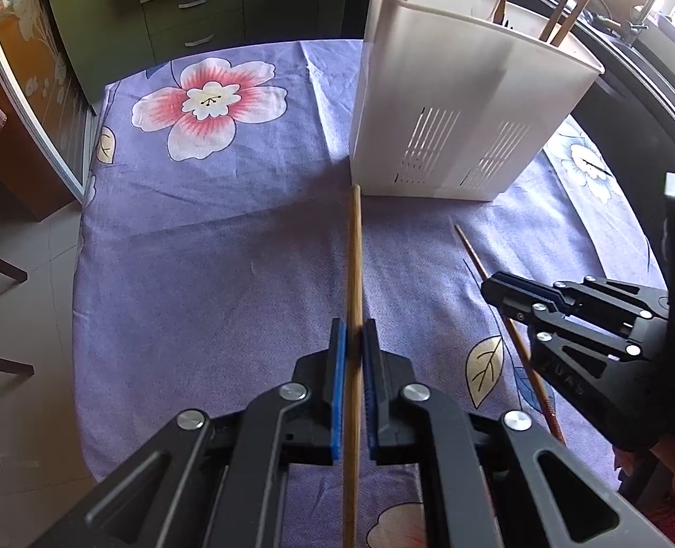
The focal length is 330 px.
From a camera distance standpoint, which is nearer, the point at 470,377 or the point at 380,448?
the point at 380,448

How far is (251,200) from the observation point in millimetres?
236

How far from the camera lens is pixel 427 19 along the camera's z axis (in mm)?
106

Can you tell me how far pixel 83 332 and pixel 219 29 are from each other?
1599mm

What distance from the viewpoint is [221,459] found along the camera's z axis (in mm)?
67

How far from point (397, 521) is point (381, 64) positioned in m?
0.26

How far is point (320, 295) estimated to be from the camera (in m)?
0.21

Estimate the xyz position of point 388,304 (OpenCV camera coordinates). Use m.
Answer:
(0.034, 0.020, 0.215)

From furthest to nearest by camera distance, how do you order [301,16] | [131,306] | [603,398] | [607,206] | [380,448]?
[301,16], [607,206], [131,306], [603,398], [380,448]

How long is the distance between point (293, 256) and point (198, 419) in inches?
6.30

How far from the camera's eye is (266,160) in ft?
0.83

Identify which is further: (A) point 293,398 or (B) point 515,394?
(B) point 515,394

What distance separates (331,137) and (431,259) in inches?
5.39

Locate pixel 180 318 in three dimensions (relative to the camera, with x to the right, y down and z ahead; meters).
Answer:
(-0.104, 0.031, 0.197)

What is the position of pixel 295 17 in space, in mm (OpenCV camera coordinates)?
(-235, -1308, 1279)

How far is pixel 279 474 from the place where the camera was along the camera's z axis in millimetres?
59

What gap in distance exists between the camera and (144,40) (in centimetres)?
99.1

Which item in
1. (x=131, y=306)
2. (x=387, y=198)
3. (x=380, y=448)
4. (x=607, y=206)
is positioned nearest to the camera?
(x=380, y=448)

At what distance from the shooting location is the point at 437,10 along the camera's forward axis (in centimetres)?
10.1

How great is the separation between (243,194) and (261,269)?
6.6 centimetres

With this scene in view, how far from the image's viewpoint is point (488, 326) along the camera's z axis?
215mm

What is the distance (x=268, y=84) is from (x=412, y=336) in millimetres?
281
